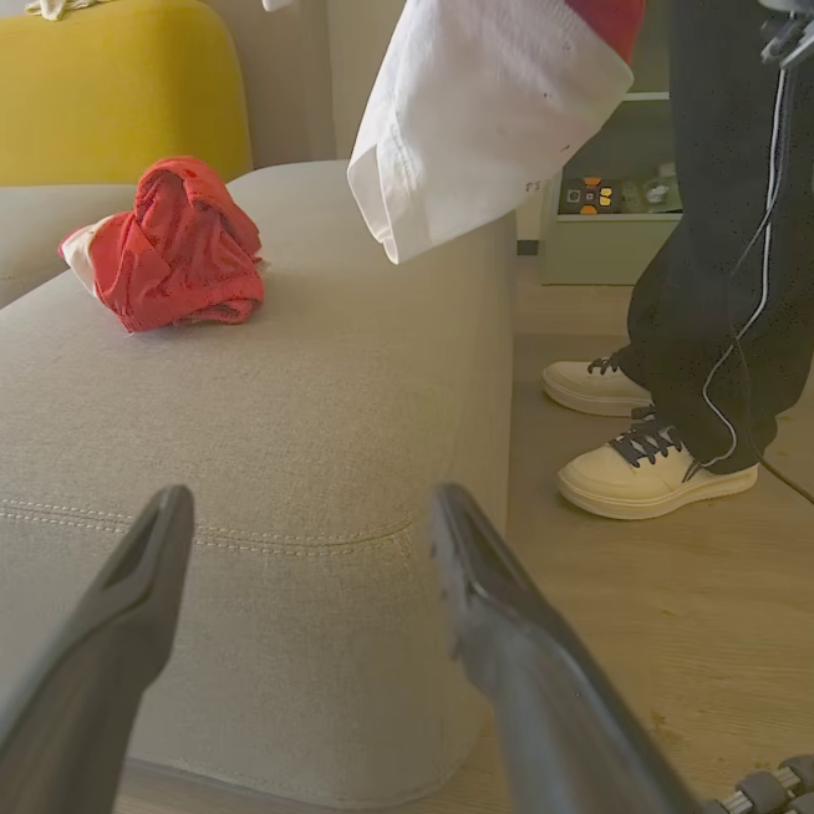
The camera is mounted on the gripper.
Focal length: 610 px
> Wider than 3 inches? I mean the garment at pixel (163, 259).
Yes
